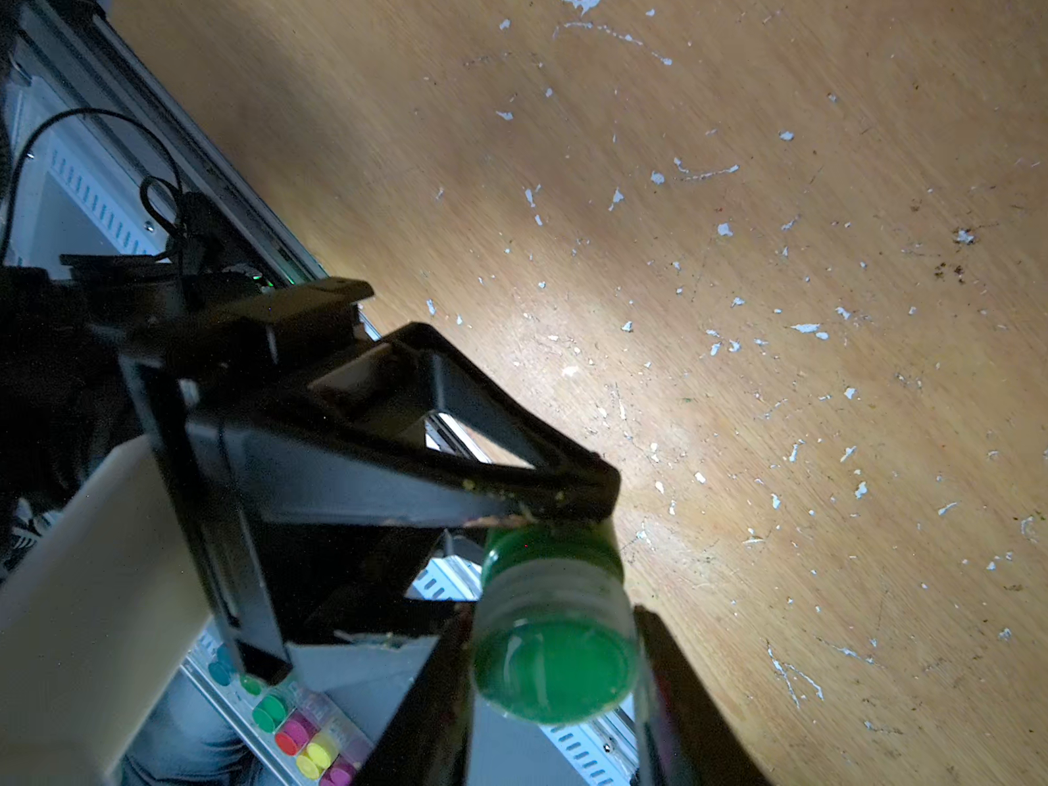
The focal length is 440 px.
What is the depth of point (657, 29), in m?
0.24
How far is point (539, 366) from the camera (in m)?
0.32
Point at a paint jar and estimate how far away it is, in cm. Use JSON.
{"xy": [554, 623], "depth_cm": 7.5}
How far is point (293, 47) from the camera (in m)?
0.32
